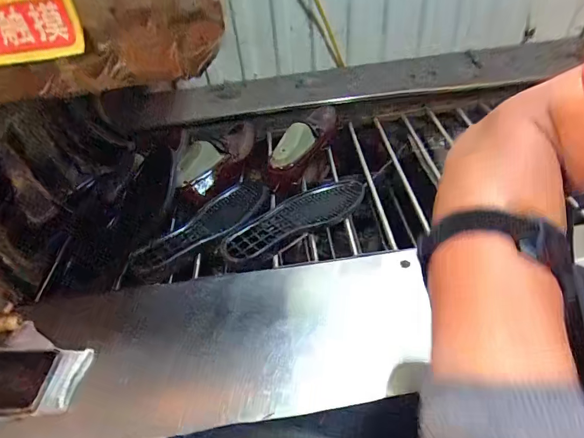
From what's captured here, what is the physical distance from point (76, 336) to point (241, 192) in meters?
0.37

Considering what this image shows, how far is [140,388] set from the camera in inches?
27.23

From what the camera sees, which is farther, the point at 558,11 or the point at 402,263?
the point at 558,11

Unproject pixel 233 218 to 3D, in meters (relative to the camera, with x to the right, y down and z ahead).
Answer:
(-0.108, 0.000, 0.735)

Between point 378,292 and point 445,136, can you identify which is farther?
point 445,136

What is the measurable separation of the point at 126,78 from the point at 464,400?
1.171 feet

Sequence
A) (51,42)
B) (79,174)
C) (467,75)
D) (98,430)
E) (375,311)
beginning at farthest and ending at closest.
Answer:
(467,75) → (79,174) → (98,430) → (375,311) → (51,42)

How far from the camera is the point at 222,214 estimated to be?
73.6 centimetres

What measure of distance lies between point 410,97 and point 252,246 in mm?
528

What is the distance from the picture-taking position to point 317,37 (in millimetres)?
1095

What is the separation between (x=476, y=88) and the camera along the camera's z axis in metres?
0.89

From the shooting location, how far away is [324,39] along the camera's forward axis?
1.09m

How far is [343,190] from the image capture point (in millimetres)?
739

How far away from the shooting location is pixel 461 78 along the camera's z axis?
115.8 cm

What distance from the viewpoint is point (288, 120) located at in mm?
930

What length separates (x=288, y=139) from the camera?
2.388ft

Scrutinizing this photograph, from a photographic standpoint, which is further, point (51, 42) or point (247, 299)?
point (247, 299)

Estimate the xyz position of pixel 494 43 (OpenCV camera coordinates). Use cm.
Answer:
(57.7, -49.8, 112.4)

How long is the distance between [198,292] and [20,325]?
24.5cm

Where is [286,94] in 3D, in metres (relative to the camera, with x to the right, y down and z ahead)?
(-0.016, -0.337, 1.074)

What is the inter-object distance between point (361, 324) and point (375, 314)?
2.4 cm

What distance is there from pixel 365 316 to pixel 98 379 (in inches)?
18.34

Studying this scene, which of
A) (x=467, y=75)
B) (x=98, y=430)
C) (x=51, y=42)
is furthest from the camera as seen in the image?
(x=467, y=75)
